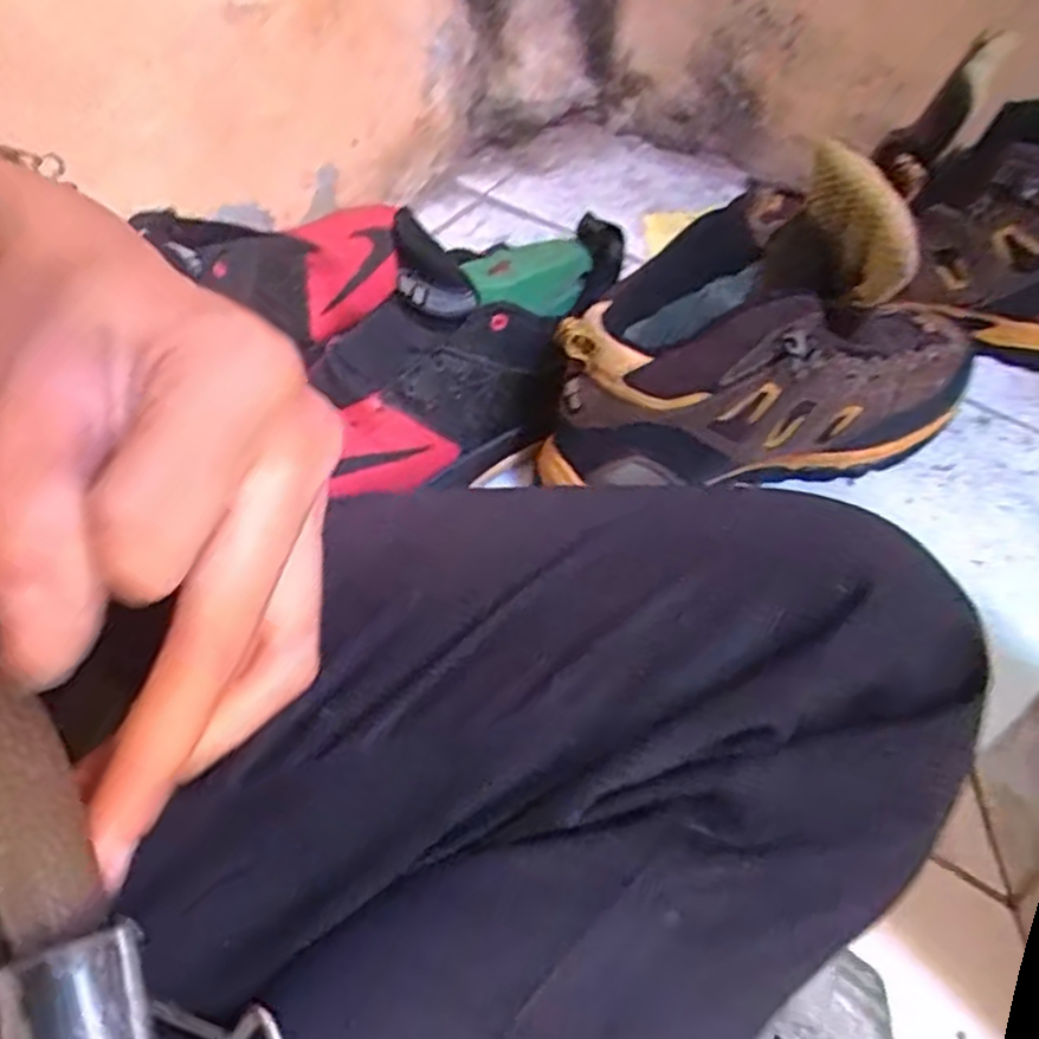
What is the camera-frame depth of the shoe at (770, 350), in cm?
48.9
